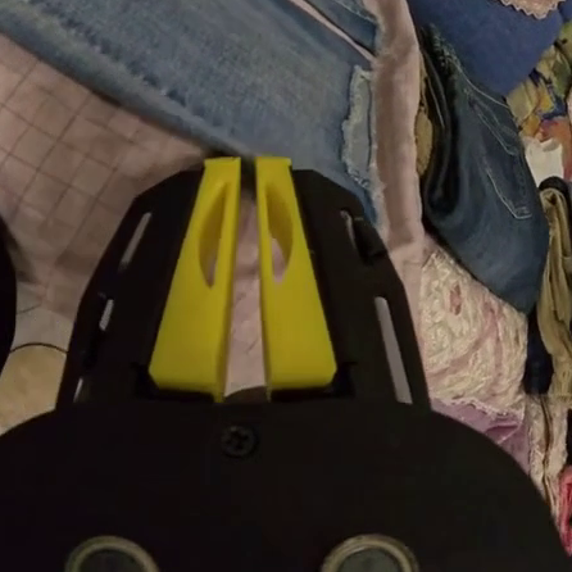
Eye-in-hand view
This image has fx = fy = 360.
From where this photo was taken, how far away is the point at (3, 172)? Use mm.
About 143 mm from the camera.

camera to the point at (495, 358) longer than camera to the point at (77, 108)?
Yes

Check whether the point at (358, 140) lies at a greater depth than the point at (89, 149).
Yes

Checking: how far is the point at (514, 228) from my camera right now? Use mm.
409 mm, roughly.

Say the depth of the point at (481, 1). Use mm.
About 496 mm from the camera.

